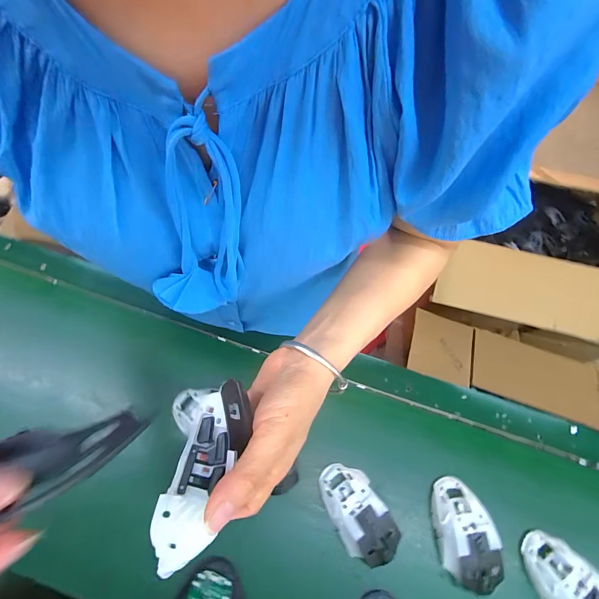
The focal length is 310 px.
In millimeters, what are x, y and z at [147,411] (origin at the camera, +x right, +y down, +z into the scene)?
(-240, 177, 489)

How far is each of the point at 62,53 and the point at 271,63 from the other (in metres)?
0.09

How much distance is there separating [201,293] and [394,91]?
17.8cm

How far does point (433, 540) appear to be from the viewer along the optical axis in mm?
394

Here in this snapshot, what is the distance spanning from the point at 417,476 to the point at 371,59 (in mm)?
491

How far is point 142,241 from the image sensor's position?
200mm

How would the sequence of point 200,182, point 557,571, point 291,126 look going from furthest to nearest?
1. point 557,571
2. point 200,182
3. point 291,126

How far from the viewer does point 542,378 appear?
0.86 metres

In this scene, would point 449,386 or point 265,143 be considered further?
point 449,386

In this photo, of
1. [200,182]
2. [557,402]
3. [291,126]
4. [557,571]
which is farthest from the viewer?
[557,402]

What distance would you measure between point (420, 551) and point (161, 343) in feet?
1.62

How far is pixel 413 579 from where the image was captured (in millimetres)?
370

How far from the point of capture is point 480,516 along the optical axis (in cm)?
38.2

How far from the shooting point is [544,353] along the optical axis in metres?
0.91

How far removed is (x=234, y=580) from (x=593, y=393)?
97.3 centimetres

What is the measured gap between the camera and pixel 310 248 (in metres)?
0.22

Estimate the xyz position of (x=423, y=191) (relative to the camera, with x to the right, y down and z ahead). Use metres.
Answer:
(0.070, -0.061, 0.175)

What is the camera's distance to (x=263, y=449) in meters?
0.19

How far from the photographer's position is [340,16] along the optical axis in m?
0.13

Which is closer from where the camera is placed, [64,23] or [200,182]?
[64,23]

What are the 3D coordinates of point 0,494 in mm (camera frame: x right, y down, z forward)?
(-133, 87, 138)

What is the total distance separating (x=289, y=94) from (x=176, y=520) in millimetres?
238

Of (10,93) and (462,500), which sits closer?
(10,93)
